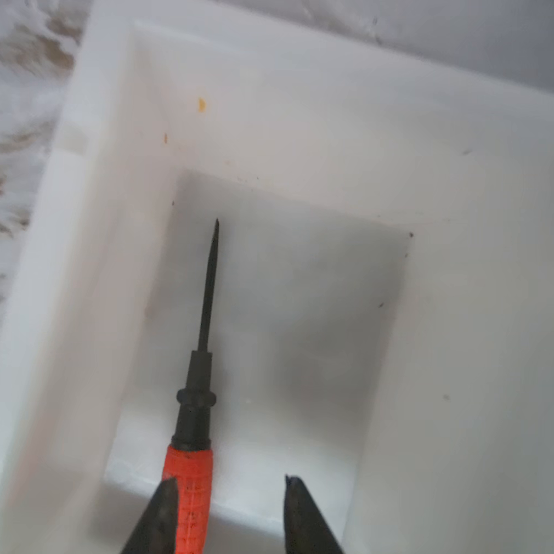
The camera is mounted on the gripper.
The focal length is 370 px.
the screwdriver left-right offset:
left by 16 millimetres
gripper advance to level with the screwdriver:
33 millimetres
